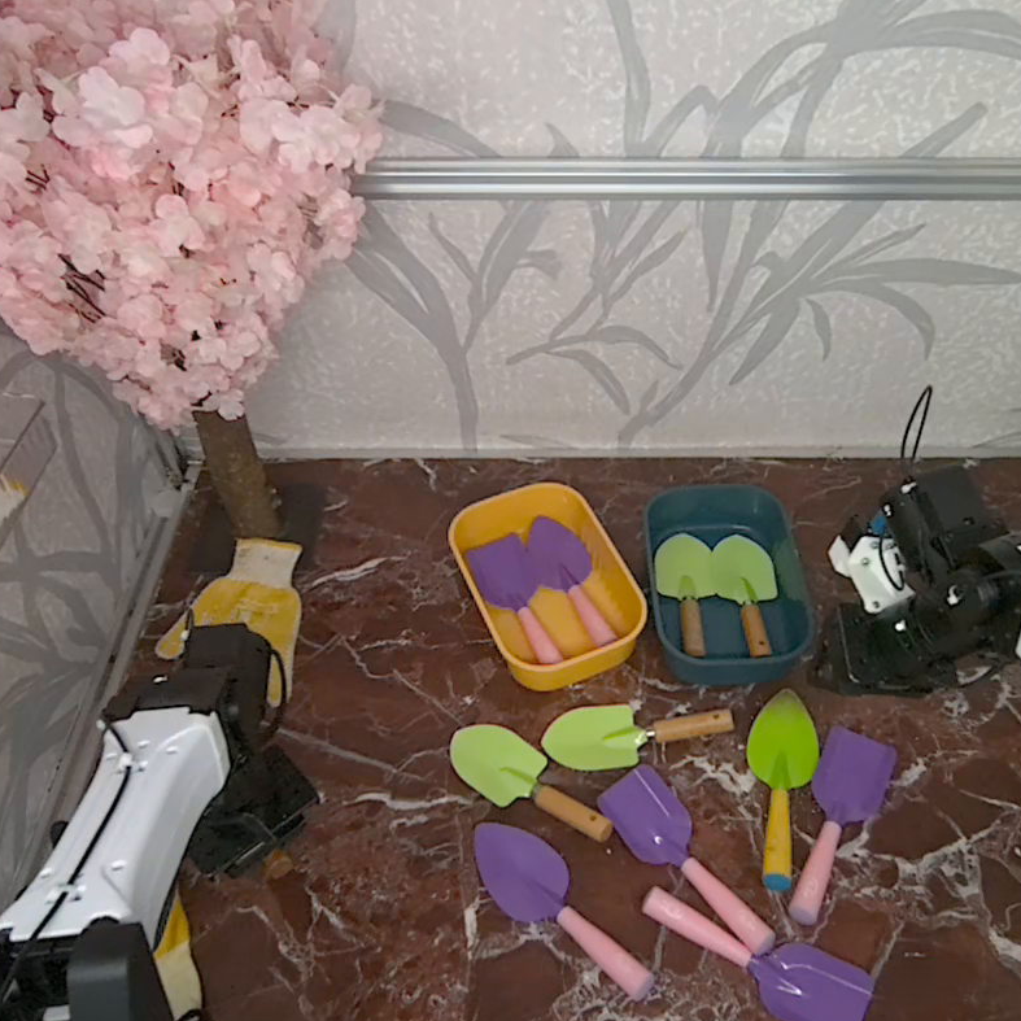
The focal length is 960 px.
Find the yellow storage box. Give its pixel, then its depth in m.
(544, 587), 1.091 m
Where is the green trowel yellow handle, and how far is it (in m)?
(781, 744), 0.971 m
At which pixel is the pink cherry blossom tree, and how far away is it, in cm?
(152, 155), 68.6 cm
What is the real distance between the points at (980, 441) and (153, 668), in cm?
105.7
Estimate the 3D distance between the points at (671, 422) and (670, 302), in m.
0.180
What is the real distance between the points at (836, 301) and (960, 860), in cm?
62.0
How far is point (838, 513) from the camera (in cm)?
118.1
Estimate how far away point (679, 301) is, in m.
1.108
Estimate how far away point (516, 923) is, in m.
0.863
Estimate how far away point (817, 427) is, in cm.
124.4
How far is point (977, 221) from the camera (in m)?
1.032
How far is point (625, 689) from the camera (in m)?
1.012
